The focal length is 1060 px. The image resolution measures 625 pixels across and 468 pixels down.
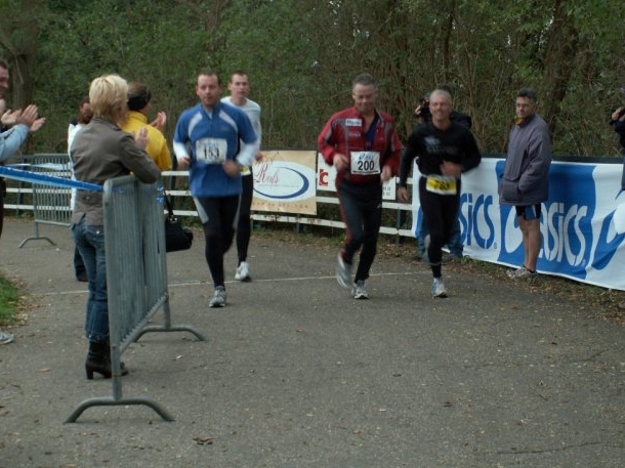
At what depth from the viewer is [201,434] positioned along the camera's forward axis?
19.4 feet

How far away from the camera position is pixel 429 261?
423 inches

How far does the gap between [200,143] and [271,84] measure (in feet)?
31.7

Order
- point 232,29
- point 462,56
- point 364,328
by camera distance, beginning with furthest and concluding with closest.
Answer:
point 232,29 > point 462,56 > point 364,328

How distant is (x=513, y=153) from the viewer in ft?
38.5

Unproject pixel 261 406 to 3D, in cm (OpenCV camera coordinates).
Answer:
(-31, 106, 652)

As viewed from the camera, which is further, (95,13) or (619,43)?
(95,13)

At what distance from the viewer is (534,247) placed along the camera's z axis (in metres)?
11.6

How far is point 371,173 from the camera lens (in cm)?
1035

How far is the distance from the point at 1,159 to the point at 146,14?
21.7 m

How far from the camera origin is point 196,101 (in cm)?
2344

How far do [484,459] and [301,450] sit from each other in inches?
37.7

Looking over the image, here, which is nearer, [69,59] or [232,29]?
[232,29]

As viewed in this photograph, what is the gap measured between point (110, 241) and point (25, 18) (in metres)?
23.5

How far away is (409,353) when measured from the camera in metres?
7.99

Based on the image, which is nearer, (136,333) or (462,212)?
(136,333)

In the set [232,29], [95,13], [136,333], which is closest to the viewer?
[136,333]

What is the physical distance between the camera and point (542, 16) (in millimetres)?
13671

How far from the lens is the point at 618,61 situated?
13940 mm

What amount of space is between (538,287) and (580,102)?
4.02 m

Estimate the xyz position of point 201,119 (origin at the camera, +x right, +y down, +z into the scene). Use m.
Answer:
(-1.03, -1.06, 9.83)

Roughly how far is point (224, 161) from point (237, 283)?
2138 mm

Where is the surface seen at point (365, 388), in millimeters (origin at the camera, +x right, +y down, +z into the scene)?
(344, 1009, 6936)
